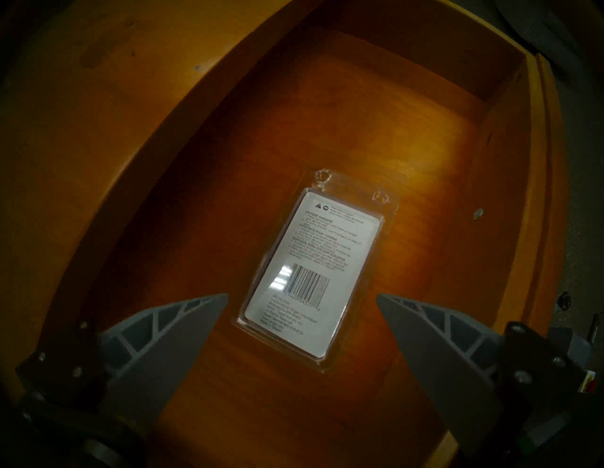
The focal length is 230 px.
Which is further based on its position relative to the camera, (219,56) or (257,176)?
(257,176)

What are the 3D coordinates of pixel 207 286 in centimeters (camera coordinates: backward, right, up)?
(-16.1, -6.8, -3.7)

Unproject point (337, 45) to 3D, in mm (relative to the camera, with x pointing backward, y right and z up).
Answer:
(-216, 39, 199)

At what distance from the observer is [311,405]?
0.144m

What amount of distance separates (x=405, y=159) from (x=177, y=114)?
0.173m

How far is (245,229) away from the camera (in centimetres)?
17.1

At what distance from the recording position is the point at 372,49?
0.707 feet

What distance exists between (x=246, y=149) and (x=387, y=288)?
0.510 feet

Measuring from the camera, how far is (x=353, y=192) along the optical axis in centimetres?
17.9

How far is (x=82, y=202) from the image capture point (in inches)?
2.69

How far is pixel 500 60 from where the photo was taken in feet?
0.508

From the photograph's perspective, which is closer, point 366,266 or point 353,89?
point 366,266

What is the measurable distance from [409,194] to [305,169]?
0.086 metres

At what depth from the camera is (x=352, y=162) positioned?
0.185m

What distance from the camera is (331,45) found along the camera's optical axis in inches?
8.48

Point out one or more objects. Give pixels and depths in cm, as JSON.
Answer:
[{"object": "packet", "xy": [313, 274], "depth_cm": 14.7}]

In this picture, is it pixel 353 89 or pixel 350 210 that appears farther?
pixel 353 89

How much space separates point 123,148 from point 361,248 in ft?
0.447
